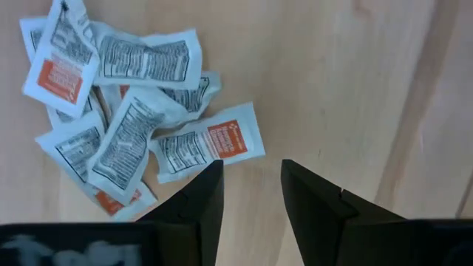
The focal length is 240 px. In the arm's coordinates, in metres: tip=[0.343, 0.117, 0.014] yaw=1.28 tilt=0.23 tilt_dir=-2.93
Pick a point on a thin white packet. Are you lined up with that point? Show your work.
Thin white packet: at (222, 137)
Spot straight below the gripper: (259, 160)
Gap right in the image ≈ -0.018 m
Gap up in the image ≈ 0.014 m
Image right, in the arm's axes = (cos(yaw), sin(yaw)) = (cos(1.28), sin(1.28)) = (0.287, 0.958)
Image up, in the arm's axes = (-sin(yaw), cos(yaw)) = (-0.958, 0.287)
Move = gap right × image right + gap up × image up = -0.018 × (0.287, 0.958) + 0.014 × (-0.958, 0.287) = (-0.019, -0.013) m
New position = tip + move = (0.343, 0.117) + (-0.019, -0.013) = (0.324, 0.104) m
Length of the move = √((-0.019)² + (-0.013)²) = 0.023 m
Lined up (within 0.02 m)? 0.023 ≥ 0.02, so no
